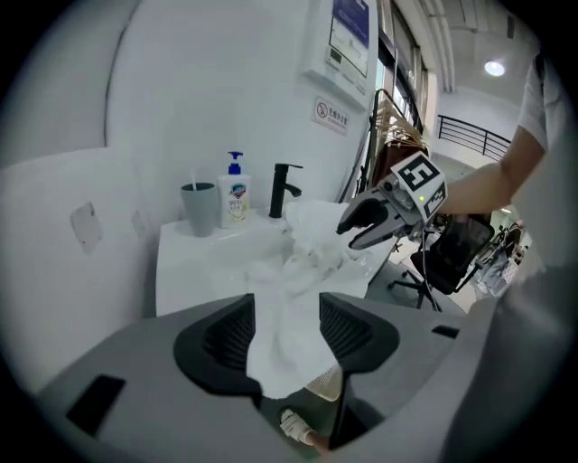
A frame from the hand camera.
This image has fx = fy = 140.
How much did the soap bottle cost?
Can't tell from the photo.
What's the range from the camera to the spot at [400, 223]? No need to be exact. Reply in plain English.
18cm.
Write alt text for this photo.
A gripper's black jaws face a white sink with a cup, a pump bottle and white cloth, while a gloved hand reaches in from the right.
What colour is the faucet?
Black.
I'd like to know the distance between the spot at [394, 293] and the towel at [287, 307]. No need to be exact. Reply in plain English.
It comes to 159cm.
